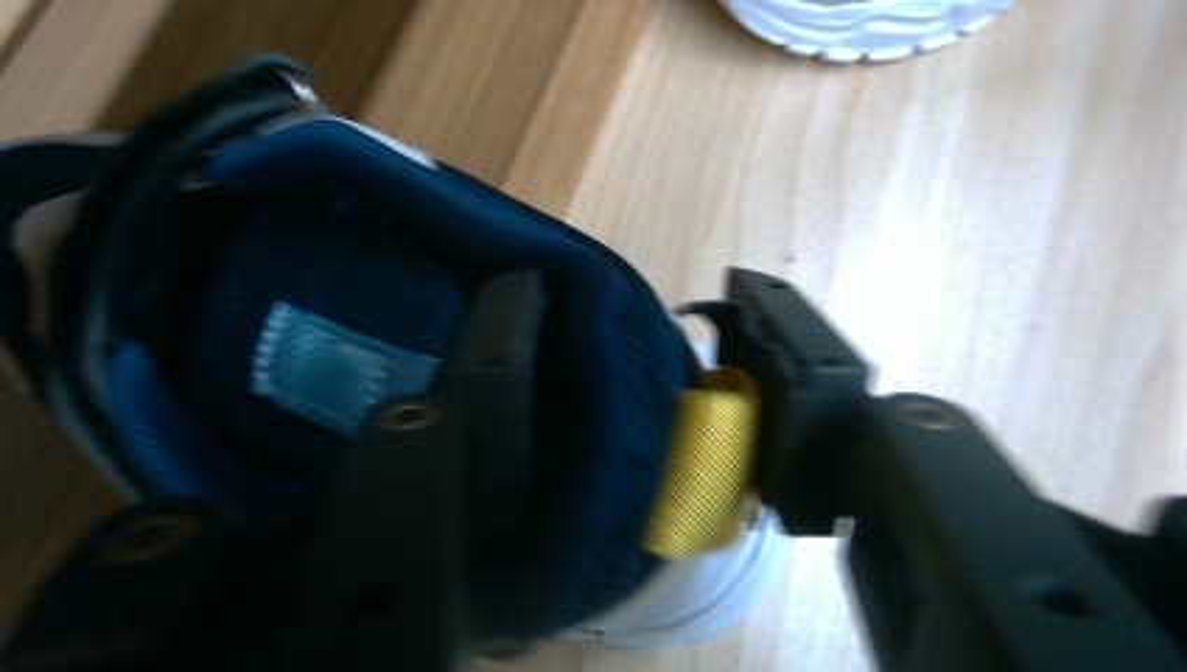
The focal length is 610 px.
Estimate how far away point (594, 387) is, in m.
0.09
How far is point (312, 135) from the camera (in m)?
0.11
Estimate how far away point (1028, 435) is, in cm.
17.7
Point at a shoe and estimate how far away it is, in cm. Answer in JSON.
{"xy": [844, 32], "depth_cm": 19.5}
